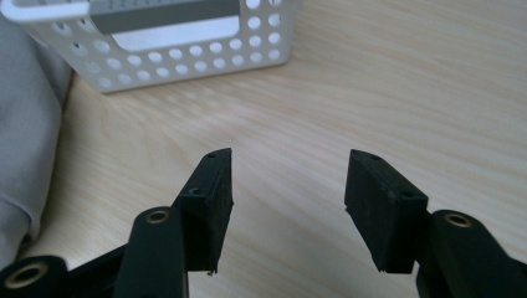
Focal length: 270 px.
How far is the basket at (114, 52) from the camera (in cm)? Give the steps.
Real size ~ 15.5 cm
Edges: (50, 46), (290, 46)
Apparent size = 290 - 50 = 240 px
Depth = focal length * real size / apparent size = 270 * 15.5 / 240 = 17.4 cm
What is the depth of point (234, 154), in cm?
18.1
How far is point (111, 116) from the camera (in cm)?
19.9
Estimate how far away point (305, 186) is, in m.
0.168
